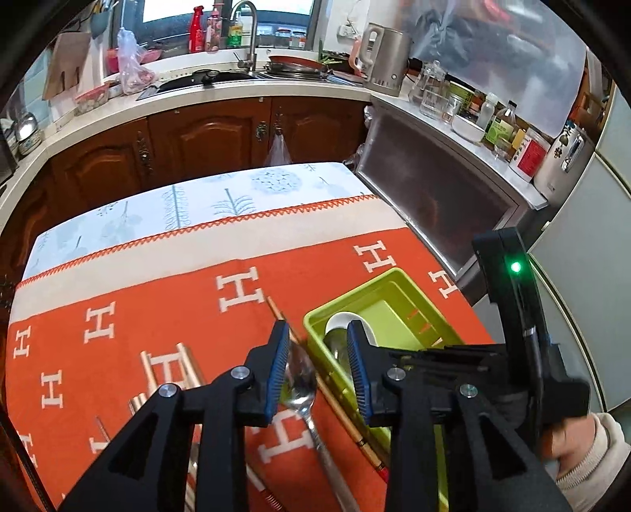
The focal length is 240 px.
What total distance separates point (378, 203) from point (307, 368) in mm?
290

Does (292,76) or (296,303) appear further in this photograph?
(292,76)

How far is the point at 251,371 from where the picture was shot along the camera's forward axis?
7.9 cm

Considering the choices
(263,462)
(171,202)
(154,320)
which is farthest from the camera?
(171,202)

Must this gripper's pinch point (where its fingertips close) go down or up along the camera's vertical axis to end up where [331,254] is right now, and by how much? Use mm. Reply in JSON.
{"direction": "up", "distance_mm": 50}

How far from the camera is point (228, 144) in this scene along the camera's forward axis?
2.087 feet

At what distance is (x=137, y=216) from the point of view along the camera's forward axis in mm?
292

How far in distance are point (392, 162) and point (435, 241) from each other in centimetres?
30.4

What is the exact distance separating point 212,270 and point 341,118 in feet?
2.43

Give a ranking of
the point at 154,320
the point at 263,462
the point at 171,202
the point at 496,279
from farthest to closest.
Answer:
the point at 171,202 → the point at 154,320 → the point at 263,462 → the point at 496,279

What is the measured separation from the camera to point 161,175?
0.58 m

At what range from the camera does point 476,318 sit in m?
0.27

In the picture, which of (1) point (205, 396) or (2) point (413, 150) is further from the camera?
(2) point (413, 150)

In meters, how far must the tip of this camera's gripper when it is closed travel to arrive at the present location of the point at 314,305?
0.12

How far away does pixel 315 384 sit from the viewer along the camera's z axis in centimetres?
18.7

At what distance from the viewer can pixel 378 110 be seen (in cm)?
69.7

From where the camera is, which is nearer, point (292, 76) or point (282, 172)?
point (282, 172)

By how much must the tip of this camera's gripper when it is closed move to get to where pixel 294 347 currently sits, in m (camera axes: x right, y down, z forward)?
(-0.017, 0.032, 0.062)

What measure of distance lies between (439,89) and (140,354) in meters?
1.02

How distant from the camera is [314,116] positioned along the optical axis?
688 mm

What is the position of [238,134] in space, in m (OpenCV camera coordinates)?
(-0.228, -0.398, 0.624)

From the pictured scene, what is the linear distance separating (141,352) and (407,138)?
0.81m

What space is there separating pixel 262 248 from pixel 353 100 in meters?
0.71

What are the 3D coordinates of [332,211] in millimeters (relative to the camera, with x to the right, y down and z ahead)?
(26, -81, 347)

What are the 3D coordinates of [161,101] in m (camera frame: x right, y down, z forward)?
(-0.396, -0.428, 0.425)

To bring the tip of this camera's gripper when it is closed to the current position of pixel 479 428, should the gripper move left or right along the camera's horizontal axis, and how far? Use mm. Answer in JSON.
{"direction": "right", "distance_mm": 49}

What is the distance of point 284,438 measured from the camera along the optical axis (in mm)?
162
